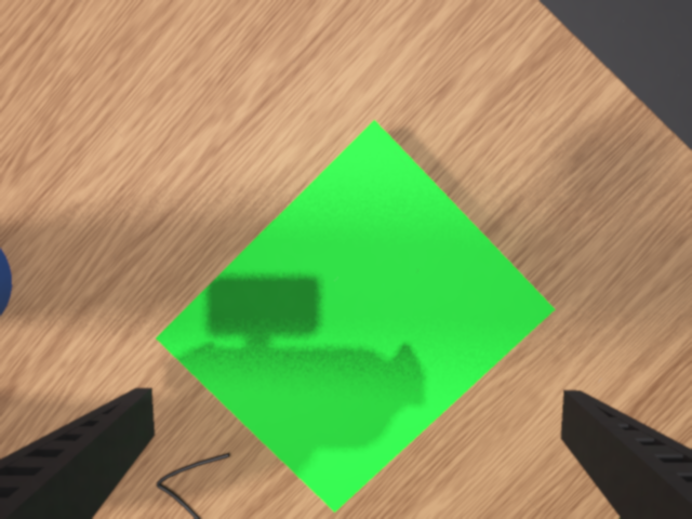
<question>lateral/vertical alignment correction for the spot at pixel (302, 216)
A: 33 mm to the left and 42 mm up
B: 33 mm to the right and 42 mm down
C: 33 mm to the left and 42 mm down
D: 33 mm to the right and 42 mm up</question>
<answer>A</answer>
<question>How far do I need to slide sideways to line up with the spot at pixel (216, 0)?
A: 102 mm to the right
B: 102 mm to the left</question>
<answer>B</answer>
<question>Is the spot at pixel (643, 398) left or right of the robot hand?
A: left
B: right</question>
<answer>B</answer>
